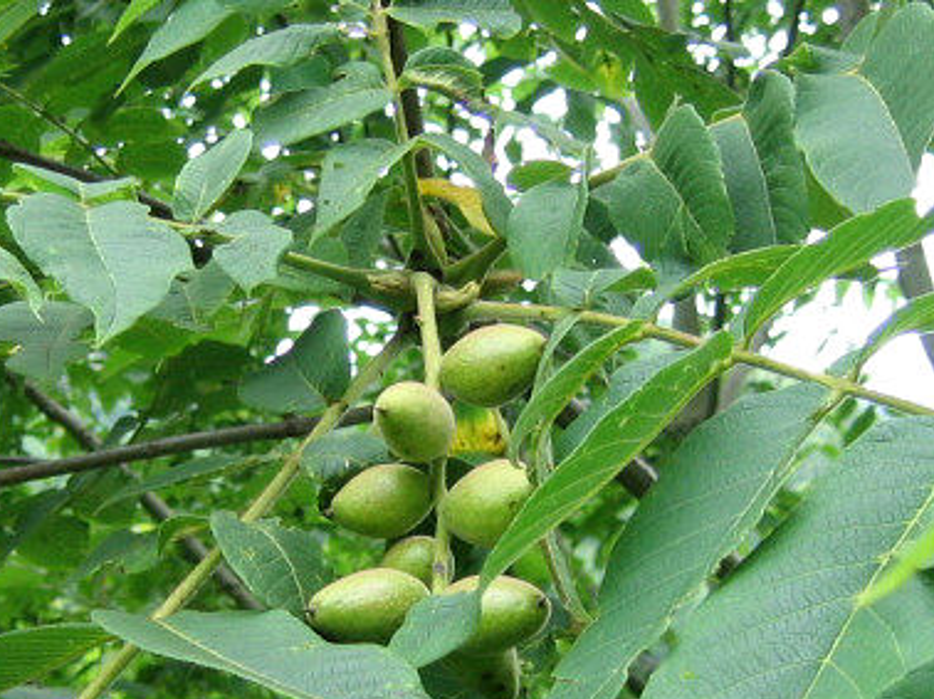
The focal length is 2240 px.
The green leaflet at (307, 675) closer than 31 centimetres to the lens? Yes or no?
No
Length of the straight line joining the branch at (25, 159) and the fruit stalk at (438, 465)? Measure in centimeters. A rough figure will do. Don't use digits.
Thirty-five centimetres
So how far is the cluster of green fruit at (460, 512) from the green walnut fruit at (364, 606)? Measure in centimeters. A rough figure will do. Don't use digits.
Six centimetres
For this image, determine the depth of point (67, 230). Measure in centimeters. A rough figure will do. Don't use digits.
Seventy-eight centimetres
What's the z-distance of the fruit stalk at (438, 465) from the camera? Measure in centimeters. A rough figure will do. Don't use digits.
Eighty-six centimetres
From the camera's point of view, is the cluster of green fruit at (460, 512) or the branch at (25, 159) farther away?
The branch
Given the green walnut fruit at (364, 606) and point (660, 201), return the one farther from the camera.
Point (660, 201)
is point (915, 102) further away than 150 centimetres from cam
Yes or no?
No
